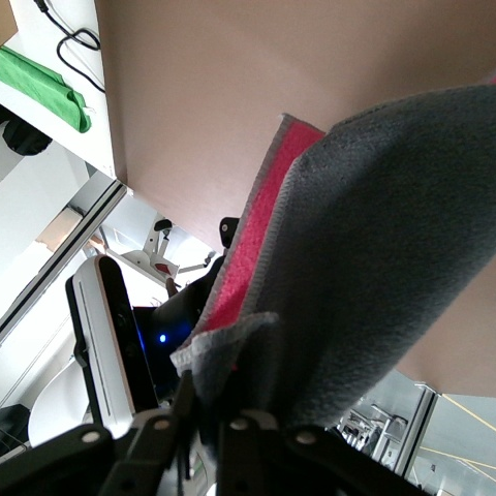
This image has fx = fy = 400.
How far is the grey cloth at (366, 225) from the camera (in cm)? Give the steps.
Real size: about 8.5 cm
Edges: (296, 159), (449, 303)
Size in pixels = sqrt((449 - 296)^2 + (303 - 159)^2) = 210 px
Depth = focal length * real size / size in pixels = 400 * 8.5 / 210 = 16.2 cm
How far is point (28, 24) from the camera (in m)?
0.777
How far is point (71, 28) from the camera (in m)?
0.713
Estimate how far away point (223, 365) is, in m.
0.134
